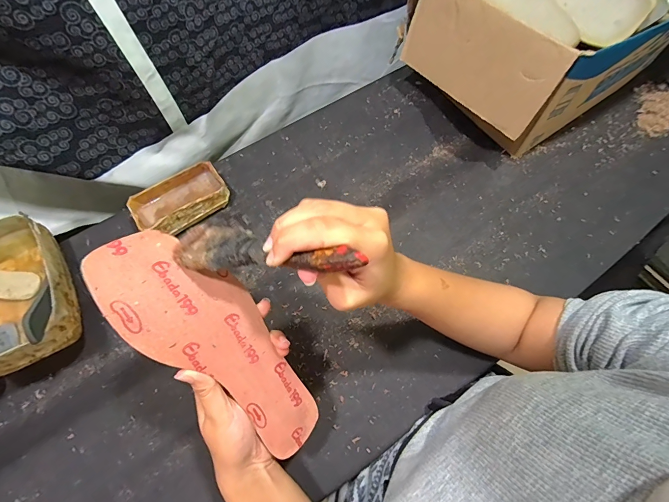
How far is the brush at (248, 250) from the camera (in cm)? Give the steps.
Opposite edges: (174, 255), (366, 258)
Real size parallel to the image plane ≈ 13.1 cm
Size in pixels = √((366 - 174)² + (258 - 255)²) = 192 px
Focal length ≈ 350 px
Depth = focal length · real size / size in pixels = 350 · 13.1 / 192 = 23.9 cm
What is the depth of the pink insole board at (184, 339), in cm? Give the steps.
Opposite edges: (97, 248), (318, 418)
Real size parallel to the image plane ≈ 23.2 cm
Size in pixels = √((318 - 97)² + (418 - 248)²) = 279 px
Depth = focal length · real size / size in pixels = 350 · 23.2 / 279 = 29.1 cm
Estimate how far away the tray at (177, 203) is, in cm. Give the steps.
Opposite edges: (136, 225), (224, 181)
Real size parallel to the image plane ≈ 14.2 cm
Size in pixels = √((224 - 136)² + (225 - 181)²) = 98 px
Depth = focal length · real size / size in pixels = 350 · 14.2 / 98 = 50.7 cm
